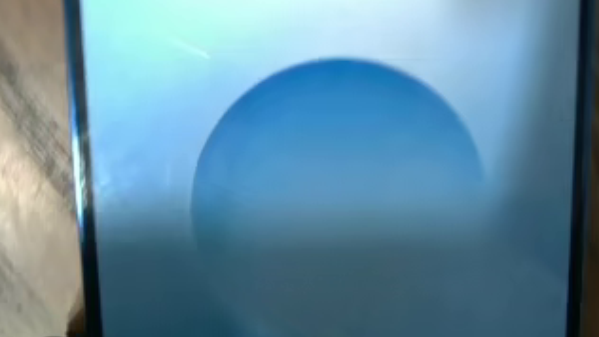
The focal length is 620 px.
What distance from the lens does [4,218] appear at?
10.0 centimetres

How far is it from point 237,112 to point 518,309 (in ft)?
0.174

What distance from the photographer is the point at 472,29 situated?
0.088m

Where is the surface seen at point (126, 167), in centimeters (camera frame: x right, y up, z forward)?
(-2.4, 0.0, 9.1)

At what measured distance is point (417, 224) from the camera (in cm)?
9.2

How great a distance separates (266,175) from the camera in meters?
0.091

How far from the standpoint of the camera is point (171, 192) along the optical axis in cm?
9.1

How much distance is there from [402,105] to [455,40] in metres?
0.012

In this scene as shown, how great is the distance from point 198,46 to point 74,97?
18 millimetres

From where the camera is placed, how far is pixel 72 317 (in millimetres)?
103

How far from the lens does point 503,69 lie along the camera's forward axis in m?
0.088

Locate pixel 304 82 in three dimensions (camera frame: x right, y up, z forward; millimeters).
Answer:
(1, 12, 89)

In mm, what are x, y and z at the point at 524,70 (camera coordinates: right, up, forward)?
(34, 15, 89)

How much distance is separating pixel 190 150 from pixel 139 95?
0.010 m

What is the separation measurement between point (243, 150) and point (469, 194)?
3.4 centimetres

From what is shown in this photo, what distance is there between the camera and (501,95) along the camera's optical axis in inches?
3.51

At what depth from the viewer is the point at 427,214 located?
9.2 cm
